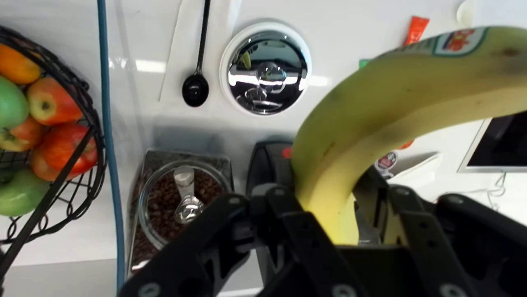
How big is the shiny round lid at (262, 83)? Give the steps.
Actual span ≈ 13.0 cm
Edge pixels: (252, 112), (282, 32)
Span in the image = √((282 - 252)² + (112 - 32)²) = 85 px
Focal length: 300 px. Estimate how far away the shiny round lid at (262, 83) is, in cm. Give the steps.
Distance = focal length · actual span / span in the image = 300 · 13.0 / 85 = 45.9 cm
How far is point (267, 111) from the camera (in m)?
0.496
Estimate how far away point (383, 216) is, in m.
0.126
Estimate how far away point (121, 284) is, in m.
0.357
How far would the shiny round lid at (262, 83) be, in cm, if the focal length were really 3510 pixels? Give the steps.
Distance = focal length · actual span / span in the image = 3510 · 13.0 / 85 = 536.8 cm
